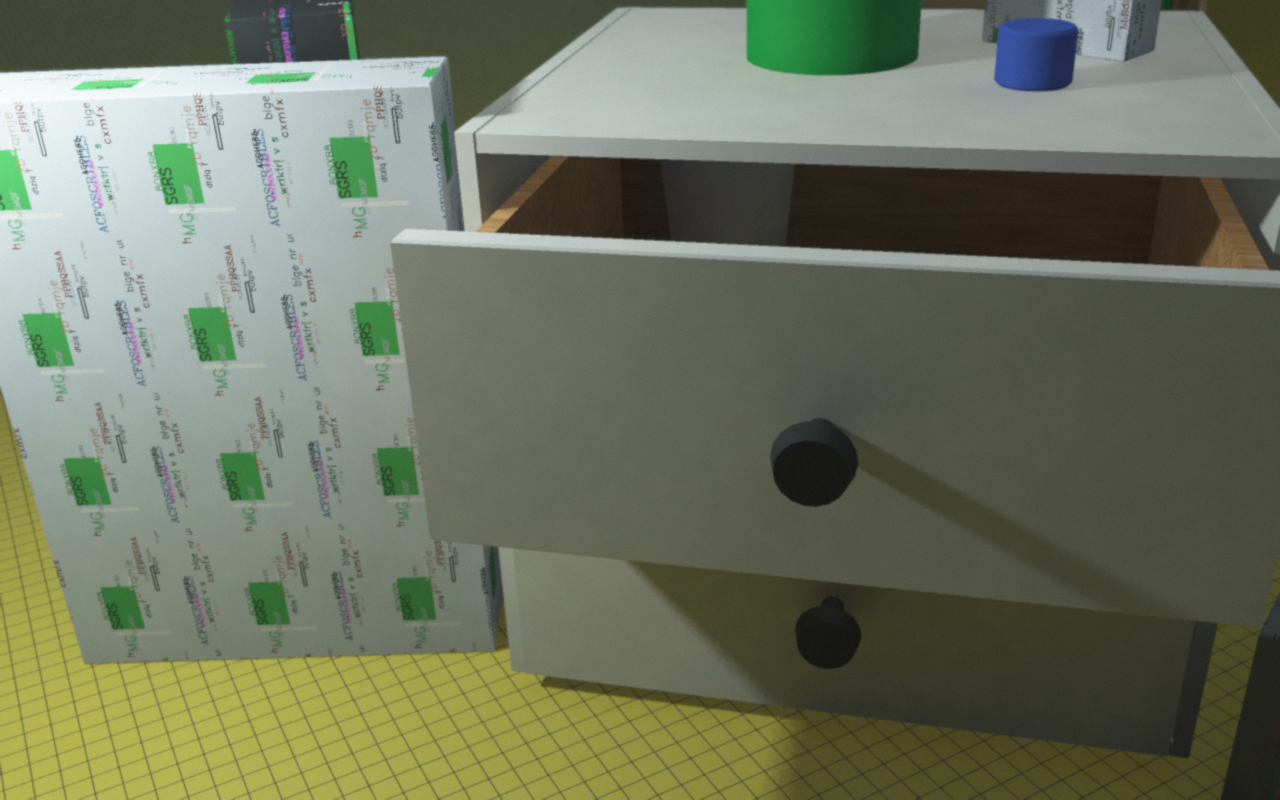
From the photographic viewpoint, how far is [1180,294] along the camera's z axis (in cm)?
36.9

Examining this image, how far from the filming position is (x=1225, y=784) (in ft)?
1.66

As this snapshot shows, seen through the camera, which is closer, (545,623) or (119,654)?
(545,623)

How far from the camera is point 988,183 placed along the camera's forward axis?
63.1 centimetres

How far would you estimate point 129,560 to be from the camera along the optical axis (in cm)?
61.2

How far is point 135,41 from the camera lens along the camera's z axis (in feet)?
6.85

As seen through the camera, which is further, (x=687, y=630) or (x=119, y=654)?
(x=119, y=654)

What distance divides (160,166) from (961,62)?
353 mm

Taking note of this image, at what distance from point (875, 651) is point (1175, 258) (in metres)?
0.22

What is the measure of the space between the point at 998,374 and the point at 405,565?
327 mm

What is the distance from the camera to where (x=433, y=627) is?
63.1 cm

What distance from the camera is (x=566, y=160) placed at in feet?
1.89

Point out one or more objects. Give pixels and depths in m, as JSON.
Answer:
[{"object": "box", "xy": [230, 356], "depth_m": 0.562}]

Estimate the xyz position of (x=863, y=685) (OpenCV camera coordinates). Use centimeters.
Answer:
(10.0, 12.7, 56.4)

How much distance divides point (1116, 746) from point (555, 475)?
284mm

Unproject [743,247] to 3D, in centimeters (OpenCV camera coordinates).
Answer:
(3.3, -4.9, 40.4)

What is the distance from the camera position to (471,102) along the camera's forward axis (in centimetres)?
164.1

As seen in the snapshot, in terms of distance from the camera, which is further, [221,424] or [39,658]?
[39,658]
